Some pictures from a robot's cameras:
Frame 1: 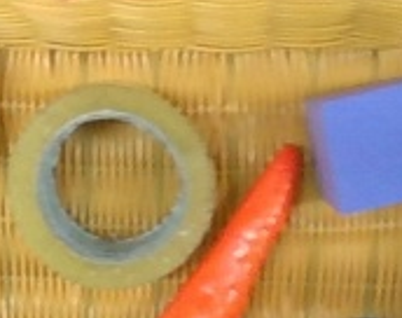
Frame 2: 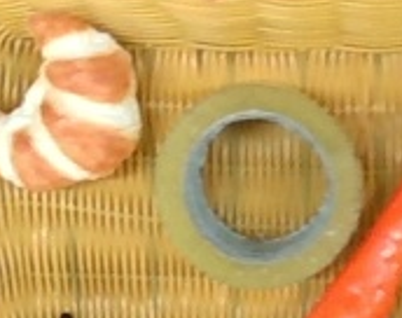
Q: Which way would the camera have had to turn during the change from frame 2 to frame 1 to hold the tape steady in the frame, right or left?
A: left
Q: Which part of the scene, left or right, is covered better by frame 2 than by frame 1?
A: left
